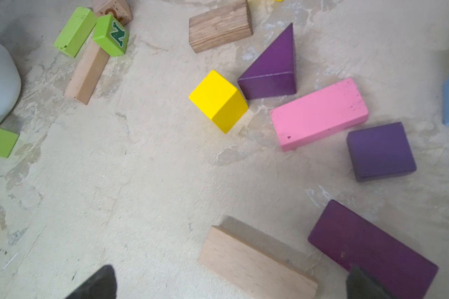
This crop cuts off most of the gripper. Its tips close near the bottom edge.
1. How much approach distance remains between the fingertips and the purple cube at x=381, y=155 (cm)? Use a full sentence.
Counting only the direction the gripper points, the purple cube at x=381, y=155 is ahead of the jaw tips by 6.8 cm.
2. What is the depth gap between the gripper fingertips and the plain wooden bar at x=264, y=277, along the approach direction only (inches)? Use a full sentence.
Only counting the approach direction, the plain wooden bar at x=264, y=277 is forward of the fingertip plane by 1.5 in.
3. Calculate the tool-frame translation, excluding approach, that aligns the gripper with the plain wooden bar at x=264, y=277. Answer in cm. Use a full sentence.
To center the plain wooden bar at x=264, y=277 on the tool axis, the gripper moves 2.0 cm to the right and 4.6 cm down.
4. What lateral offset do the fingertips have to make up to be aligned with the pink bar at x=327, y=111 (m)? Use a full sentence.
With respect to the gripper tips, the lateral displacement of the pink bar at x=327, y=111 is 0.066 m to the right.
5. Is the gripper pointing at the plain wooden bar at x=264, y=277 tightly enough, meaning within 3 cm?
No
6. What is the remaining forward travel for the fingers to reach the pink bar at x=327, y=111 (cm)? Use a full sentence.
Moving straight along its axis, the tool tip reaches the level of the pink bar at x=327, y=111 after 9.7 cm.
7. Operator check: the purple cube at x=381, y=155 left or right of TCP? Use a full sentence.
In this image, the purple cube at x=381, y=155 sits on the gripper's right.
